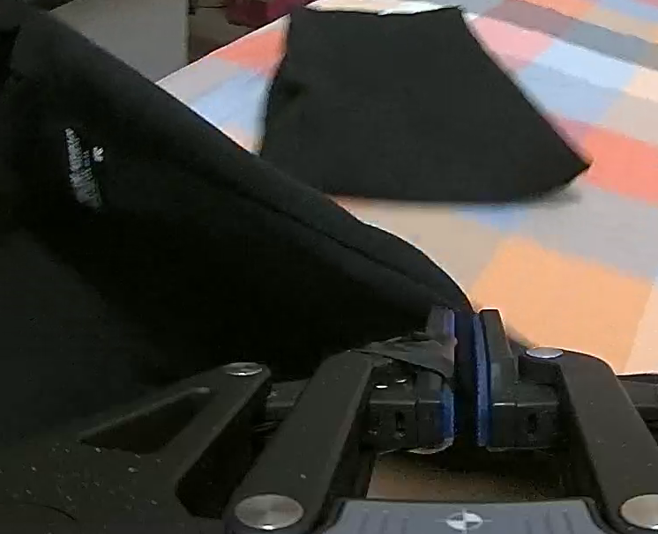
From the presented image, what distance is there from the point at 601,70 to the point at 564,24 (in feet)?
0.461

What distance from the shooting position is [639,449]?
0.220ft

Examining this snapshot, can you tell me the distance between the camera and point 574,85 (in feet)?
2.034

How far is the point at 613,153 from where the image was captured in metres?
0.519

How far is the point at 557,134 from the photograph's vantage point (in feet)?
1.546

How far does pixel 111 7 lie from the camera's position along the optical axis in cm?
115.0

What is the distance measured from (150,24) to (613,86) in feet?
3.196

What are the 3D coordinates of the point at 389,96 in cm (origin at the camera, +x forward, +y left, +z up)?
(52.2, -4.8, 13.8)

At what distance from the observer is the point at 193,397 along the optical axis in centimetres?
9.2

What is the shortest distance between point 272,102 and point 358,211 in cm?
15.2

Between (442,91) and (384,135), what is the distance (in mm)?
75

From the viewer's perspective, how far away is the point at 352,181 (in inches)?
18.22

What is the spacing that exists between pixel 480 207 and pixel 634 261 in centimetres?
11.7

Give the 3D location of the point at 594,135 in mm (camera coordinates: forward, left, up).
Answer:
(540, -234, 115)

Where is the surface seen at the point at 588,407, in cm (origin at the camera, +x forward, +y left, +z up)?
(8.0, -3.3, -1.9)

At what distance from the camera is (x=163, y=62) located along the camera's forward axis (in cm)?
134.1

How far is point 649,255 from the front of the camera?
1.368ft
